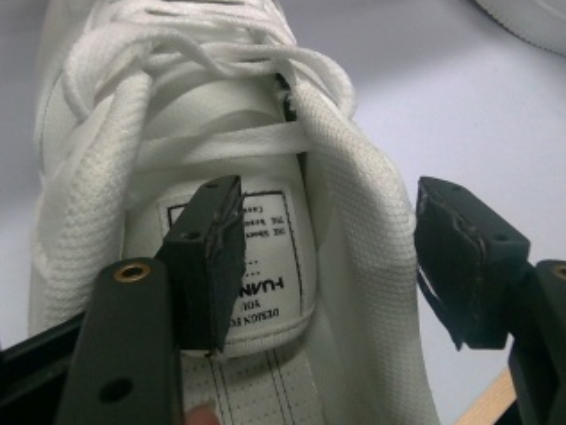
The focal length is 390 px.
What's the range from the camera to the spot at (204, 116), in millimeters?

Approx. 108 mm.

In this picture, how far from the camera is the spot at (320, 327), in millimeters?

Approx. 127 mm.

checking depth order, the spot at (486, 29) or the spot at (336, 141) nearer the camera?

The spot at (336, 141).

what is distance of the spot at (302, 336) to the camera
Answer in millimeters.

Approx. 135 mm.

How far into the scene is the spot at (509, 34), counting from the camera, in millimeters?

Approx. 289 mm.

